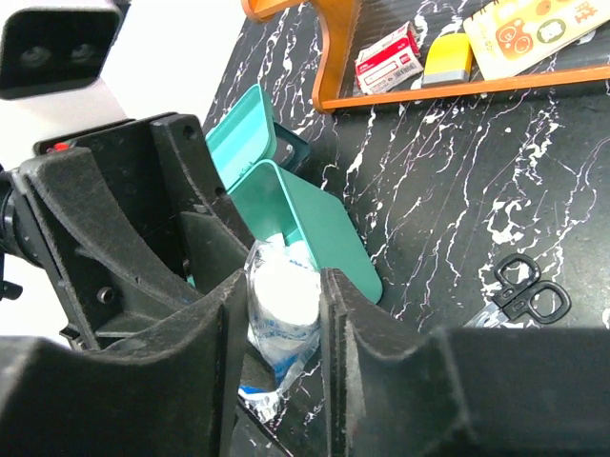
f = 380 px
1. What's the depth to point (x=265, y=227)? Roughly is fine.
47 centimeters
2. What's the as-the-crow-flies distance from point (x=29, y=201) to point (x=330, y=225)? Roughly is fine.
28 centimeters
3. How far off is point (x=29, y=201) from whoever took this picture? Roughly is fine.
14 centimeters
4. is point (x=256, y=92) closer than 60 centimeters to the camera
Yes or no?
yes
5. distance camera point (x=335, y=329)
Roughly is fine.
10 centimeters
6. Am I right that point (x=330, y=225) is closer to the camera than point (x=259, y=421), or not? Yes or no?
yes
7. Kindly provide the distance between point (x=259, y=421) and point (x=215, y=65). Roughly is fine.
63 centimeters
